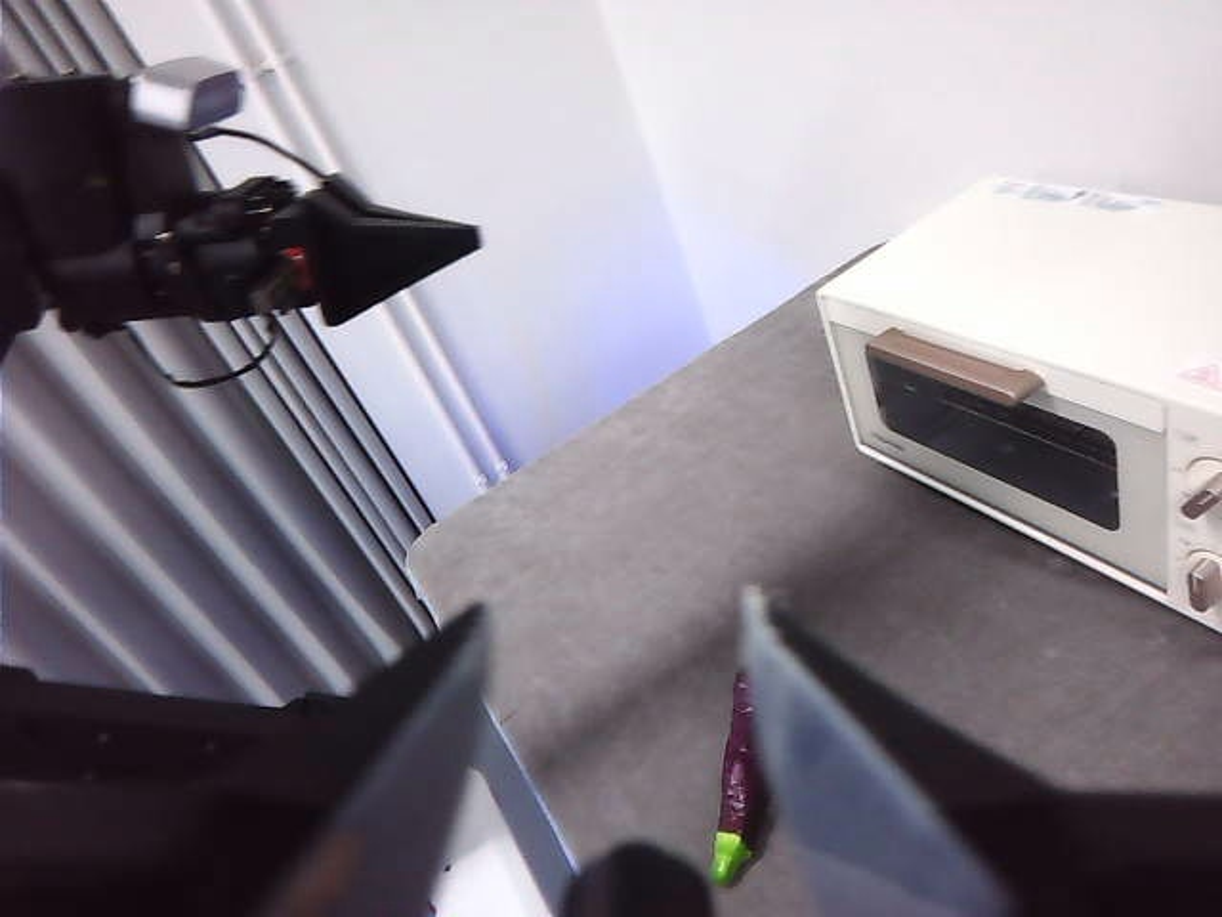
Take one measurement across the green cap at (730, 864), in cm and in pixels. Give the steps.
True span ≈ 3.1 cm
Endpoints: (728, 882), (735, 833)
Apparent span = sqrt((735 - 728)^2 + (882 - 833)^2) = 49 px
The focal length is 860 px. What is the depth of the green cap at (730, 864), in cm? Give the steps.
Distance = focal length * true span / apparent span = 860 * 3.1 / 49 = 54.4 cm
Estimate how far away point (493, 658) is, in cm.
79.7
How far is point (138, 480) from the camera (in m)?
1.449
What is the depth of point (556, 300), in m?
1.612
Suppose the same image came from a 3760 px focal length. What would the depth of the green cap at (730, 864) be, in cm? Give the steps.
Distance = focal length * true span / apparent span = 3760 * 3.1 / 49 = 237.9 cm
